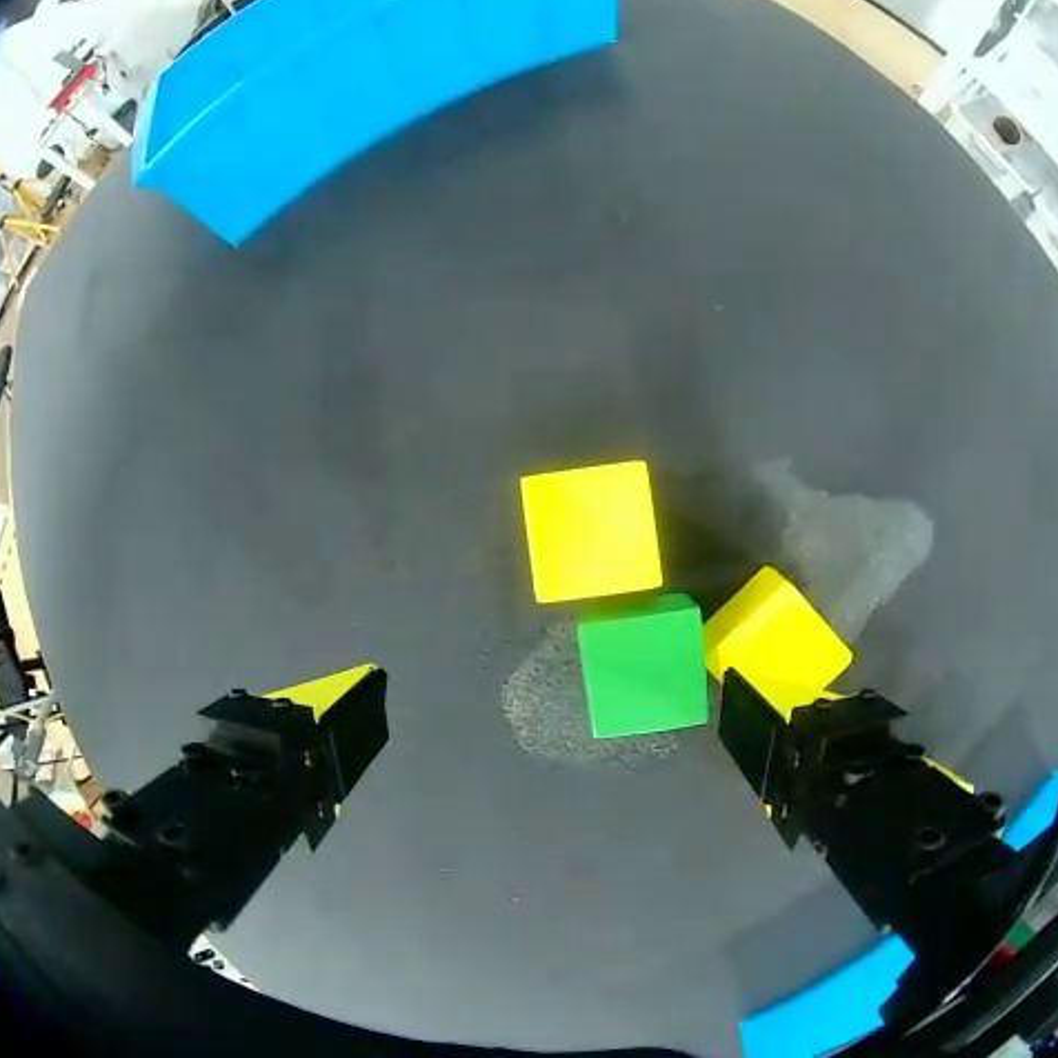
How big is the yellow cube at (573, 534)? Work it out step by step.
True size ≈ 2.9 cm
Edge pixels: (527, 541), (655, 524)
Size in the image = √((655 - 527)² + (541 - 524)²) = 129 px
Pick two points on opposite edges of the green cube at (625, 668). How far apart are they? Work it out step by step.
True size ≈ 2.8 cm
Edge pixels: (582, 675), (703, 658)
Size in the image = √((703 - 582)² + (675 - 658)²) = 122 px
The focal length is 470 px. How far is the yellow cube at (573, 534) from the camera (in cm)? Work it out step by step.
Distance = focal length · true size / size in the image = 470 · 2.9 / 129 = 10.6 cm
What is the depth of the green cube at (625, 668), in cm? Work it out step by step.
Distance = focal length · true size / size in the image = 470 · 2.8 / 122 = 10.8 cm
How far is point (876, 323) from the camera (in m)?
0.127
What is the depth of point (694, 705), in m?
0.099
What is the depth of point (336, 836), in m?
0.133
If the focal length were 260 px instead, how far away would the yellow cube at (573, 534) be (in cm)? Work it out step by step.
Distance = focal length · true size / size in the image = 260 · 2.9 / 129 = 5.8 cm
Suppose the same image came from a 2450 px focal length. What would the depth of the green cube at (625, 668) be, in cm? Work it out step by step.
Distance = focal length · true size / size in the image = 2450 · 2.8 / 122 = 56.2 cm
